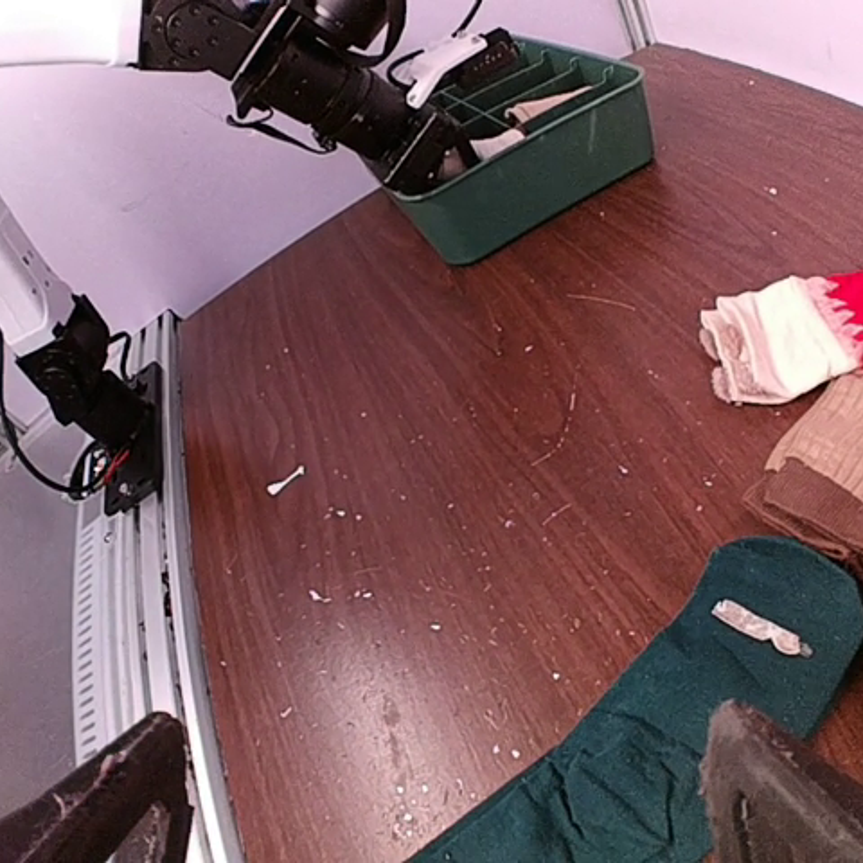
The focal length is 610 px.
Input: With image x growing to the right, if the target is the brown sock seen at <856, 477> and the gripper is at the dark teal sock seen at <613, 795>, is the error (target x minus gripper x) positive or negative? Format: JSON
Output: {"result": "positive"}
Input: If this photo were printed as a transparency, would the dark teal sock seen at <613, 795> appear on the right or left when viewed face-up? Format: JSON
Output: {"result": "right"}
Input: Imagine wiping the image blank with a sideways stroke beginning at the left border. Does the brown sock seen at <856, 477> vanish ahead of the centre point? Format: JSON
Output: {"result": "no"}
